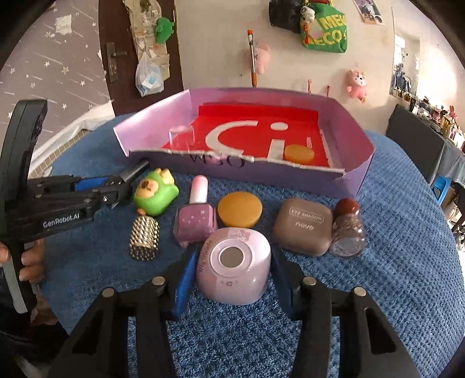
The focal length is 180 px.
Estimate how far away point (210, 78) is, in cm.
119.7
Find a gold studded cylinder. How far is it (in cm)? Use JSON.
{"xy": [144, 237], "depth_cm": 12.6}
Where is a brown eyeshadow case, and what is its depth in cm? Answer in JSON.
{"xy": [302, 227], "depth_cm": 12.9}
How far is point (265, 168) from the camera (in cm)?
16.6
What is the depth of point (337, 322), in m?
0.086
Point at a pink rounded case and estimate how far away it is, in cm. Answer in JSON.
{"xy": [234, 266], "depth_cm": 9.7}
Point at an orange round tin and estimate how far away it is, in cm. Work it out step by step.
Location: (240, 209)
Endpoints: (216, 208), (262, 210)
Apparent size = sqrt((262 - 216)^2 + (210 - 208)^2) = 46 px
Actual size: about 3.8 cm
Distance from the camera = focal length * actual size / apparent size = 180 * 3.8 / 46 = 14.9 cm
